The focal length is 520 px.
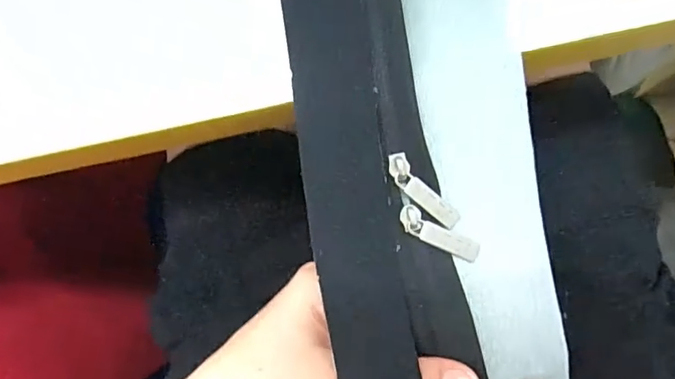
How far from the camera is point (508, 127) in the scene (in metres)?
0.25

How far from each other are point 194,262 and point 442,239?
26.2 cm

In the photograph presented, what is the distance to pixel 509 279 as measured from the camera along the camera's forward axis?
251mm

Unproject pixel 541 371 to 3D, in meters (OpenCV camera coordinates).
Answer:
(0.097, 0.087, 0.248)

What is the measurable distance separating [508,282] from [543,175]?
255 mm

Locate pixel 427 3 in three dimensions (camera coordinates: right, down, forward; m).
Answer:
(0.042, -0.086, 0.240)

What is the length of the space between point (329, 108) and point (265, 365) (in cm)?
11.7

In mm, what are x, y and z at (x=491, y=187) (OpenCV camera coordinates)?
(74, -1, 251)

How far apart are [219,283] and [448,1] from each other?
0.989ft

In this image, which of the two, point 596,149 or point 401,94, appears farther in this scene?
point 596,149

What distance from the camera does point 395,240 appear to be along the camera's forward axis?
0.24 meters

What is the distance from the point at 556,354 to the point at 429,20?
17.1 cm

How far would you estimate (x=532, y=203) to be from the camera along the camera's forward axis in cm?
25.3

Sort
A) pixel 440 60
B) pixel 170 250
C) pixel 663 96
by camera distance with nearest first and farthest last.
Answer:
pixel 440 60 < pixel 170 250 < pixel 663 96

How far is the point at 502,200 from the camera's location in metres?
0.25

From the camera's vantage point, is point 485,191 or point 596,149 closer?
point 485,191

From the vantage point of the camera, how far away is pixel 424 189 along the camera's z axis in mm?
246

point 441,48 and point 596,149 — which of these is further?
point 596,149

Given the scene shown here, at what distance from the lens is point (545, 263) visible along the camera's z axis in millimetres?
254

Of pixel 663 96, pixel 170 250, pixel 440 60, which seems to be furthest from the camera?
pixel 663 96

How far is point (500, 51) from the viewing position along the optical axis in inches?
9.39

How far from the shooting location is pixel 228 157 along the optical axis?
433 millimetres

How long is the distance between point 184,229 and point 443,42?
0.948 ft
